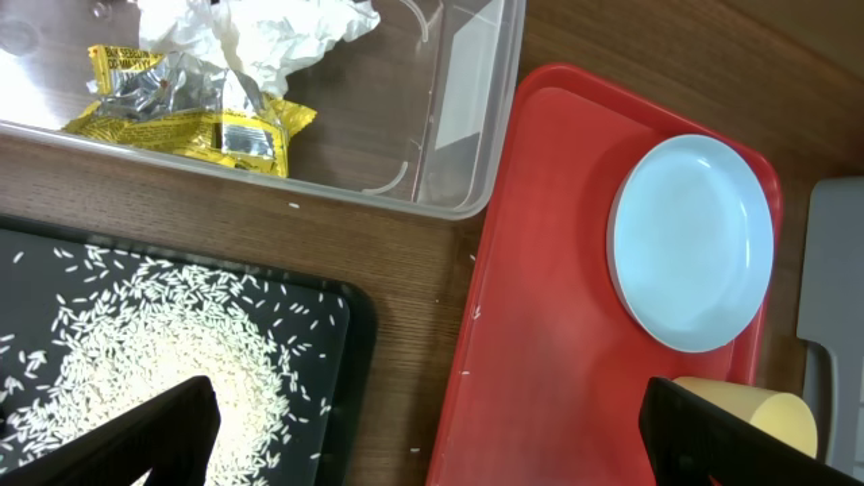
Input: How far must the fingertips go to be at the black tray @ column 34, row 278?
Output: around 0.26 meters
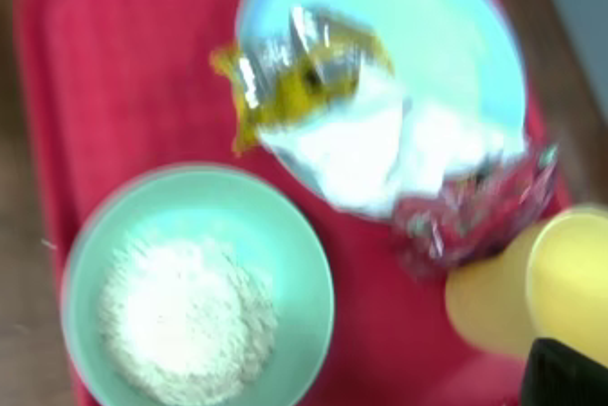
Input: How far must the fingertips go to be at the red wrapper?
Output: around 0.21 meters
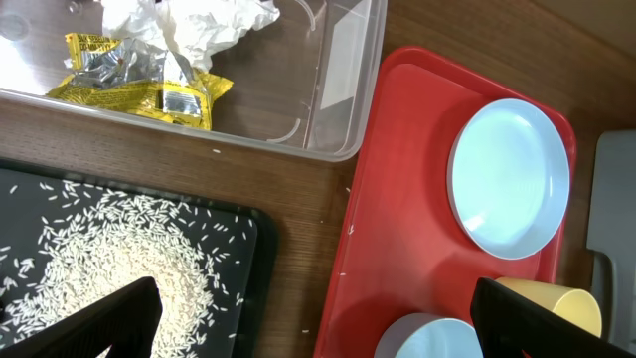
Input: How far must the fingertips go to be at the black tray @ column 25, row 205?
Output: around 0.26 meters
